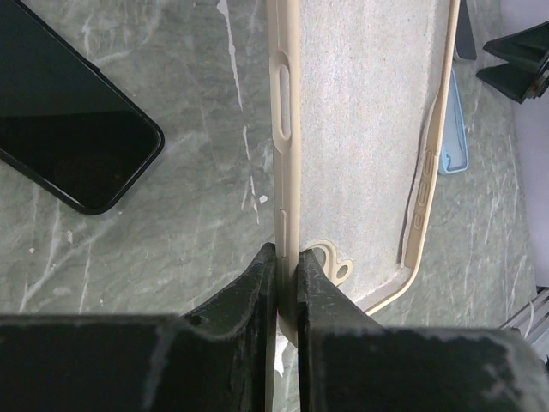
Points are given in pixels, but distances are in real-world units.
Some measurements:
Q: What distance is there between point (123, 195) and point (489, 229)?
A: Approx. 54.1 centimetres
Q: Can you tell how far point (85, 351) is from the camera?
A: Approx. 3.5 centimetres
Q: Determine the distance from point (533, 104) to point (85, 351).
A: Approx. 85.4 centimetres
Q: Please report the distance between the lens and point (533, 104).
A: Approx. 67.7 centimetres
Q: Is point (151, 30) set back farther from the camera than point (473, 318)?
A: No
